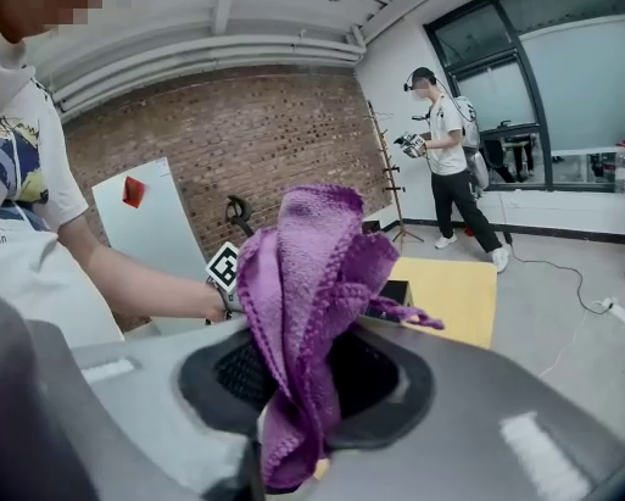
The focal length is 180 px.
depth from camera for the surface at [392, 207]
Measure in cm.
around 267.8 cm
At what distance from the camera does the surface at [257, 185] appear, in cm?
around 173.1 cm
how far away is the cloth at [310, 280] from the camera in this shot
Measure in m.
around 0.071 m
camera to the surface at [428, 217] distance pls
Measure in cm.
around 227.3 cm
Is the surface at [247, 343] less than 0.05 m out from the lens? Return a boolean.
false
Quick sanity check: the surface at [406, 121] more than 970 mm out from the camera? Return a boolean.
true
